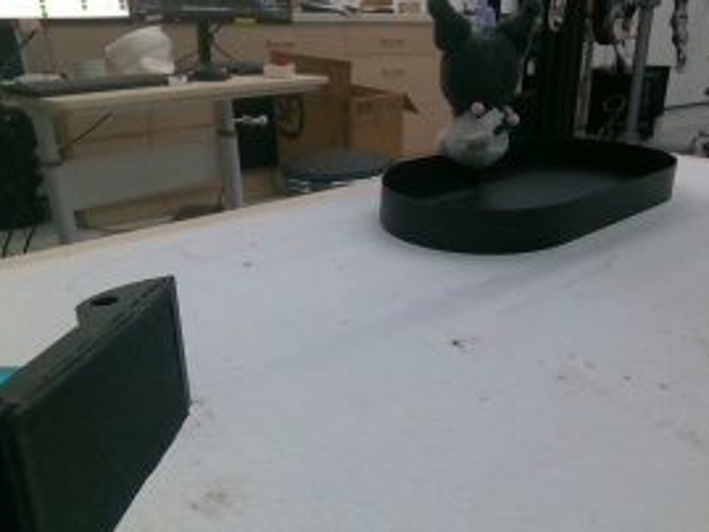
How much distance separates the camera from point (280, 154), in feet? 8.0
Is point (673, 27) nearer the camera than point (93, 59), or is it the reverse? point (93, 59)
Which is closer to where the photo was taken from, point (288, 380) or point (538, 509)? point (538, 509)
